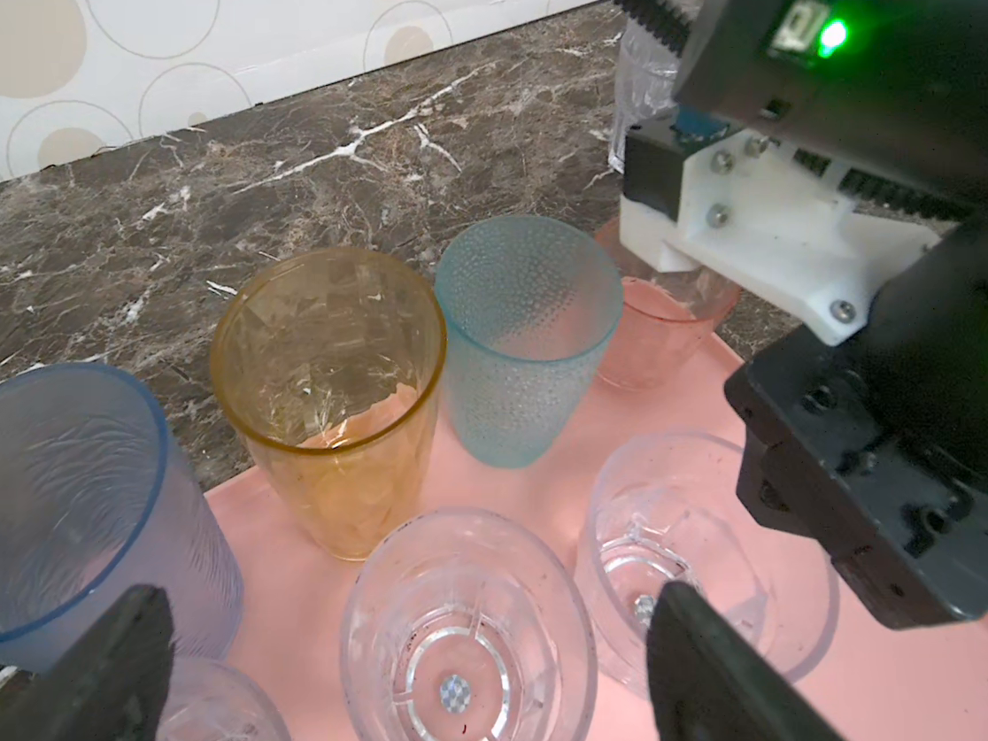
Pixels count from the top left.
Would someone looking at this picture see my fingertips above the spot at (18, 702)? yes
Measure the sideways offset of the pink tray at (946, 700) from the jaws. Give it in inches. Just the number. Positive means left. -9.1
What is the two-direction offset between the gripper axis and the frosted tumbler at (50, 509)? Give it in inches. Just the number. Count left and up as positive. 5.1, -3.2
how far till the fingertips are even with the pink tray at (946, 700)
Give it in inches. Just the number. 3.5
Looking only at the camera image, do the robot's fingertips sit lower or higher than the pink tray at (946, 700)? higher
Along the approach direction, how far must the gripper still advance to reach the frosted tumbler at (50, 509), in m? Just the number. 0.102
